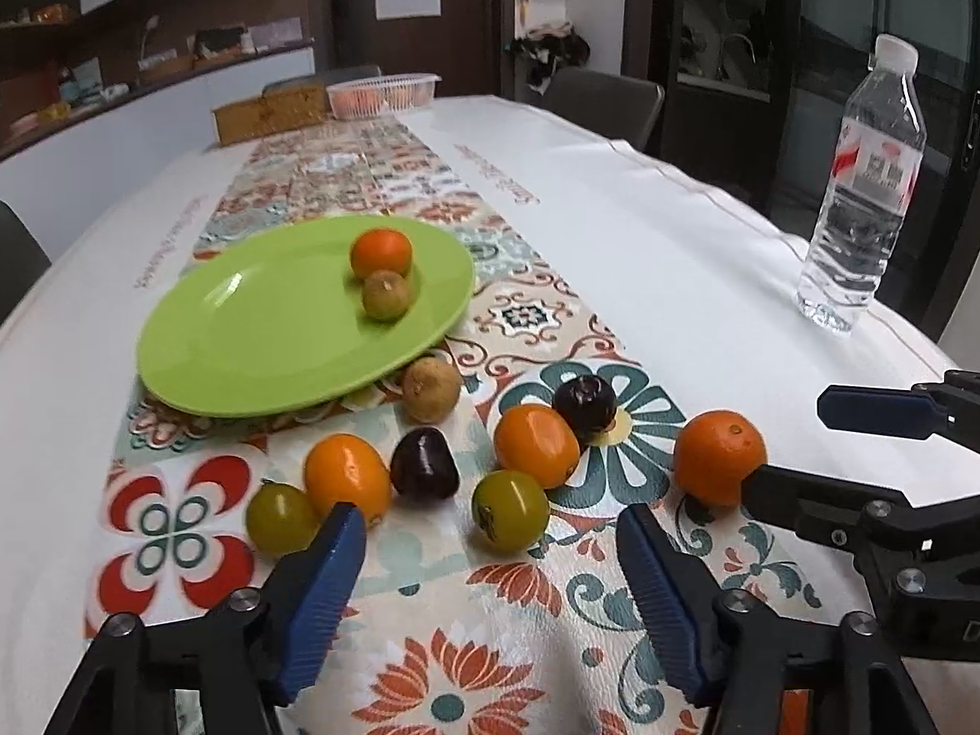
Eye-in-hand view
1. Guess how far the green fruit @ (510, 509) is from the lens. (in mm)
The depth is 149 millimetres.
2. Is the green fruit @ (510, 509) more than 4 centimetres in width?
No.
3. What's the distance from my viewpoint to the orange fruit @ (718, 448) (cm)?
It's 15.6 centimetres away.
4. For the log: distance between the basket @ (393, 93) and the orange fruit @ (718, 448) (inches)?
roughly 39.6 inches
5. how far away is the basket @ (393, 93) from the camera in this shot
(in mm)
I'd estimate 842 millimetres.
